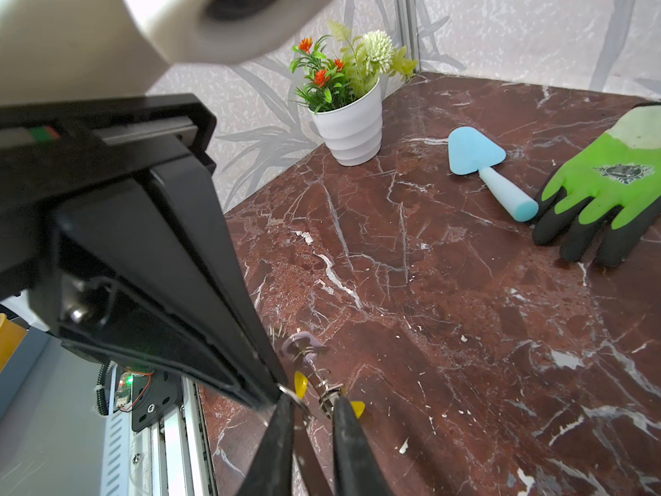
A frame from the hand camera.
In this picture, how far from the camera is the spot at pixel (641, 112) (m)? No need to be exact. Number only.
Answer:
0.39
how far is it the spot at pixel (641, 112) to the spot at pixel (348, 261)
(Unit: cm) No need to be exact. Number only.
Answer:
41
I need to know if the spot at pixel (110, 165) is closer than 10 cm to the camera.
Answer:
Yes
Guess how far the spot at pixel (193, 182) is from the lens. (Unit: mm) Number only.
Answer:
87
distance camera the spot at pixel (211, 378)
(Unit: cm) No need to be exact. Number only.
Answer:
9
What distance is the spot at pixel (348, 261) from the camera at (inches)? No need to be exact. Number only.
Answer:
16
